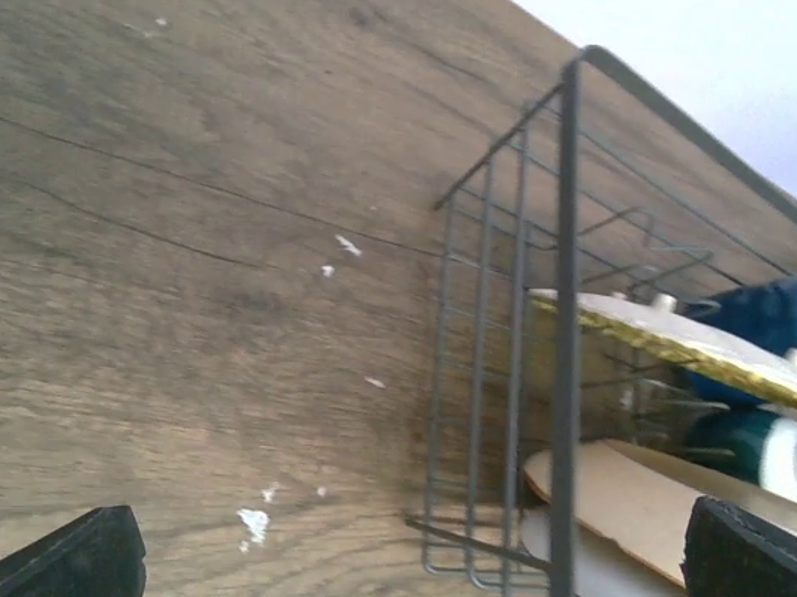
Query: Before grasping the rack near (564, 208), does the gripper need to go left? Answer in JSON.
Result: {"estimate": false}
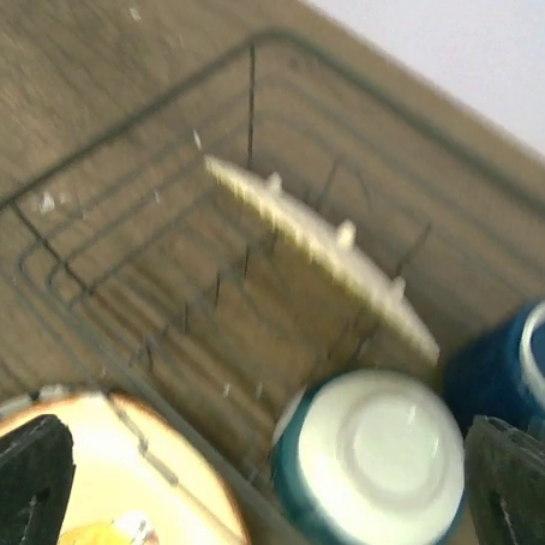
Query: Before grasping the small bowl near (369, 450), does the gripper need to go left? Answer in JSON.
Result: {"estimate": false}
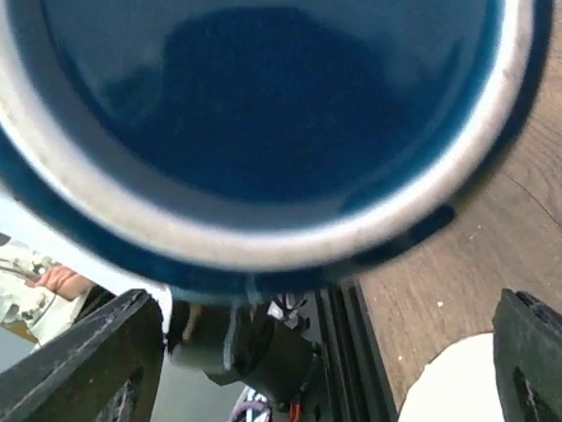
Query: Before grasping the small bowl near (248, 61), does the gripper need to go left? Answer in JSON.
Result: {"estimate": true}
